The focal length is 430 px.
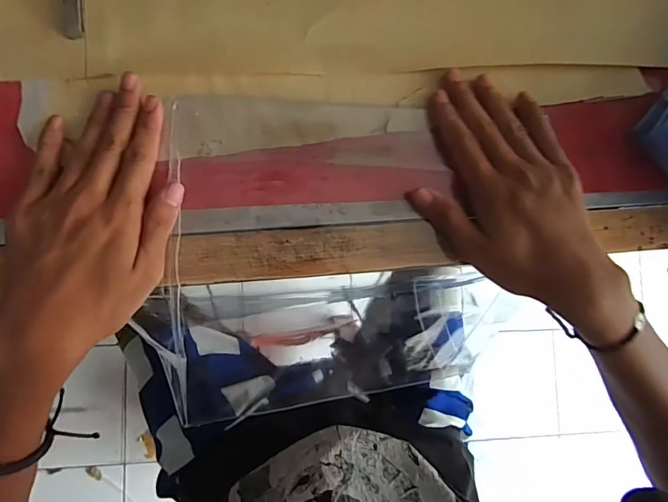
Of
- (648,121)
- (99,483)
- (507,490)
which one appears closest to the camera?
(648,121)

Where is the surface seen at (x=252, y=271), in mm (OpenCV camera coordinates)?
(-57, 14, 299)

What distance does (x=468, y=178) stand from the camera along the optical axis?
0.31m

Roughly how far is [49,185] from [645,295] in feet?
5.35

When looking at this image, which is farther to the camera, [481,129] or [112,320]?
[481,129]

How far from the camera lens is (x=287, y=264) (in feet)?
1.00

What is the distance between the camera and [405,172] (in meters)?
0.32

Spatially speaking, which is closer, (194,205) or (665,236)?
(194,205)

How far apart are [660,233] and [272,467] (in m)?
0.39

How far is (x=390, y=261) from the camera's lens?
12.40 inches

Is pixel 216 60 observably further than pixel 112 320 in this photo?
Yes

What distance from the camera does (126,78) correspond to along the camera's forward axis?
0.28m

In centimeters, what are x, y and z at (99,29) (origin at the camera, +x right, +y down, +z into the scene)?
(-16.0, -15.1, 28.6)

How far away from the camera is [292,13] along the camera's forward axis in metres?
0.31

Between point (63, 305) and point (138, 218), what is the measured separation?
65 mm

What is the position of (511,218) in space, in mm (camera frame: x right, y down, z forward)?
(120, -22, 294)

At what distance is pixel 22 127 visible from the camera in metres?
0.27

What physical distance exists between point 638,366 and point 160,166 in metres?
0.35

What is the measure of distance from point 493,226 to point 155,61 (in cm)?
25.9

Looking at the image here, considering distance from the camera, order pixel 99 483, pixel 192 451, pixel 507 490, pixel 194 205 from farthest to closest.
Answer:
pixel 507 490
pixel 99 483
pixel 192 451
pixel 194 205

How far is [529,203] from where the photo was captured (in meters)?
0.29

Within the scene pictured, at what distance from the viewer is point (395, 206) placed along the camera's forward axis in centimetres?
31.4

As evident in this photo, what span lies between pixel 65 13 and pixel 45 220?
14.5 cm
